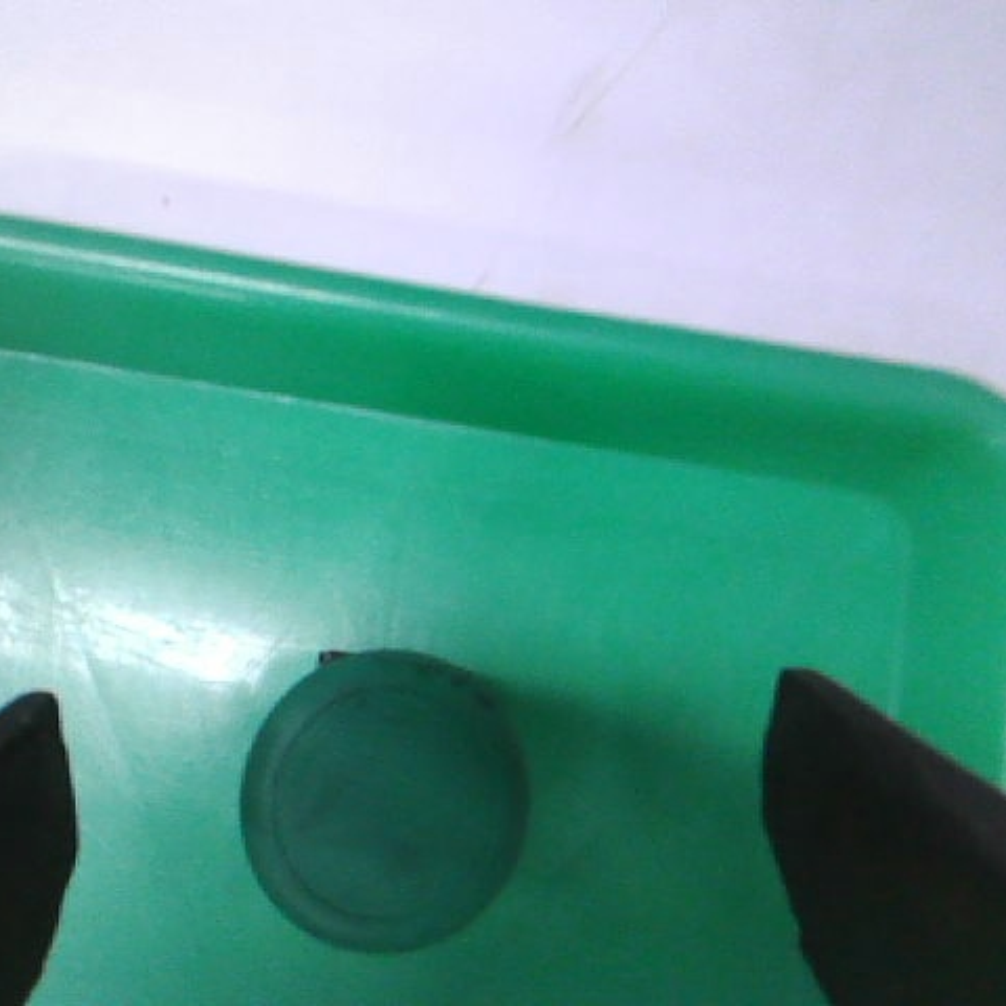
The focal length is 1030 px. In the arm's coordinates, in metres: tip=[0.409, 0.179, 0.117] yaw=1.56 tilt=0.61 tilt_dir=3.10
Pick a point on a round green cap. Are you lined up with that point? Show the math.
Round green cap: pixel (386, 801)
Going straight down, the gripper lands at: (431, 759)
Gap right in the picture ≈ -0.006 m
Gap up in the picture ≈ -0.005 m
Picture right, in the arm's axes = (cos(yaw), sin(yaw)) = (cos(1.56), sin(1.56)) = (0.011, 1.000)
Picture up, in the arm's axes = (-sin(yaw), cos(yaw)) = (-1.000, 0.011)
Move = gap right * picture right + gap up * picture up = -0.006 * (0.011, 1.000) + (-0.005) * (-1.000, 0.011) = (0.005, -0.006) m
Target = tip + move = (0.409, 0.179) + (0.005, -0.006) = (0.414, 0.173) m
Distance to move = sqrt(0.005^2 + (-0.006)^2) = 0.008 m
Lined up (within 0.02 m)? 0.008 < 0.02, so yes
